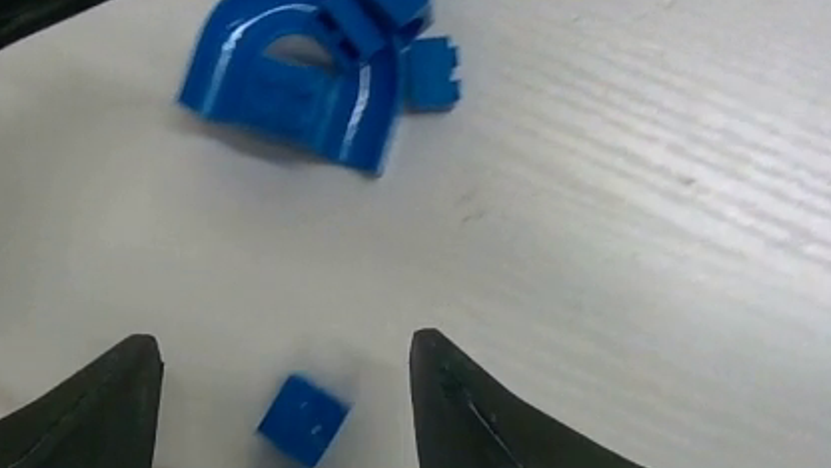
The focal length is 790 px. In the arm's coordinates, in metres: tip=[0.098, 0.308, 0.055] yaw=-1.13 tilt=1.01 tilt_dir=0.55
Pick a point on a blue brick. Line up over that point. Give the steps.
Blue brick: pixel (304, 417)
Spot straight below the gripper: (319, 348)
Gap right in the image ≈ -0.003 m
Gap up in the image ≈ -0.016 m
Image right, in the arm's axes = (cos(yaw), sin(yaw)) = (cos(-1.13), sin(-1.13)) = (0.427, -0.904)
Image up, in the arm's axes = (-sin(yaw), cos(yaw)) = (0.904, 0.427)
Move = gap right × image right + gap up × image up = -0.003 × (0.427, -0.904) + (-0.016) × (0.904, 0.427) = (-0.016, -0.004) m
Goal = tip + move = (0.098, 0.308) + (-0.016, -0.004) = (0.082, 0.304) m
Length of the move = √((-0.016)² + (-0.004)²) = 0.016 m
Already lined up (within 0.02 m)? 0.016 < 0.02, so yes
